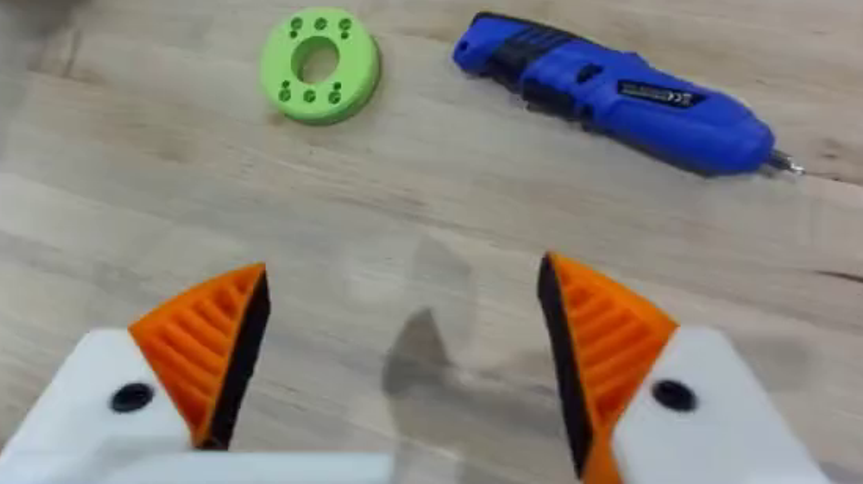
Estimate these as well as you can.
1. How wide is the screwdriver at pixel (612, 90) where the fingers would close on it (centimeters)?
5.1 centimeters.
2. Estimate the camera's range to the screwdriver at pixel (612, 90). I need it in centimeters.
35.7 centimeters.
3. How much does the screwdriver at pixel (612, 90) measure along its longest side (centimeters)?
23.2 centimeters.
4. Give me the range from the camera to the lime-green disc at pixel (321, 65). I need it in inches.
17.5 inches.
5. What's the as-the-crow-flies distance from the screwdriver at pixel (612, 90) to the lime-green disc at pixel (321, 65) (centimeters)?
21.4 centimeters.
